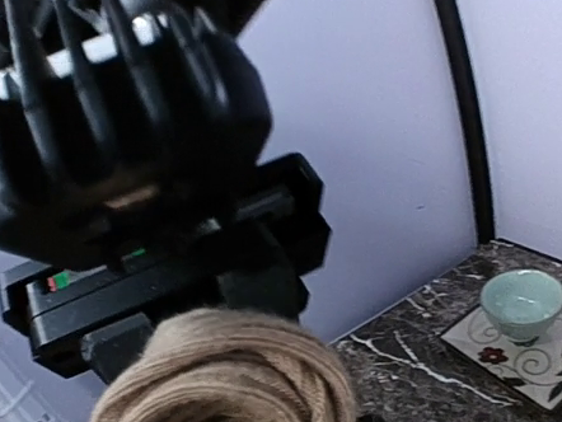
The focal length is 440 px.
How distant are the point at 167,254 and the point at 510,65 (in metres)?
0.688

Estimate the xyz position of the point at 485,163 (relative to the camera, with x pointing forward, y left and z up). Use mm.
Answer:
(752, -381, 89)

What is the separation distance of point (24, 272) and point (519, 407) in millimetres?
526

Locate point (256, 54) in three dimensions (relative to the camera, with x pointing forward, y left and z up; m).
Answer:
(0.566, 0.032, 0.213)

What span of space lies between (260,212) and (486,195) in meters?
0.765

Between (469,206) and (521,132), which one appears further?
(469,206)

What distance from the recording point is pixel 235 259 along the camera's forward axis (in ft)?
0.368

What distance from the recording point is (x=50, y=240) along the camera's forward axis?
6.1 cm

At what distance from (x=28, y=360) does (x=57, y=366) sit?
1.722ft

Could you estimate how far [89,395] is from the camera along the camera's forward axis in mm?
567

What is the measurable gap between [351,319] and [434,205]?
0.824 ft

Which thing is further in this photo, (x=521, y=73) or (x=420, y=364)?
(x=521, y=73)

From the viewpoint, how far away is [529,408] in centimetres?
42.1

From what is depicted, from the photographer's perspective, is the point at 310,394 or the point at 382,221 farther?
the point at 382,221

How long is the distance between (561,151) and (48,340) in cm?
71.7

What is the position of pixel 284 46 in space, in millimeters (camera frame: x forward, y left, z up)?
(579, -6, 229)

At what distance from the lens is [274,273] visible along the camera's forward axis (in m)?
0.110

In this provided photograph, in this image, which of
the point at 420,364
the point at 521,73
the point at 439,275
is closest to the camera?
the point at 420,364

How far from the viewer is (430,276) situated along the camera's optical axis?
792 mm

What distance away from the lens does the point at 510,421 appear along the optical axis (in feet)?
1.366

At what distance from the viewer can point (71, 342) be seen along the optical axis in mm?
101

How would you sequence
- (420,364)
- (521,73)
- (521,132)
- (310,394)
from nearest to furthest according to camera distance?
(310,394) → (420,364) → (521,73) → (521,132)

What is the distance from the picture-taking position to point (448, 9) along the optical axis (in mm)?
657
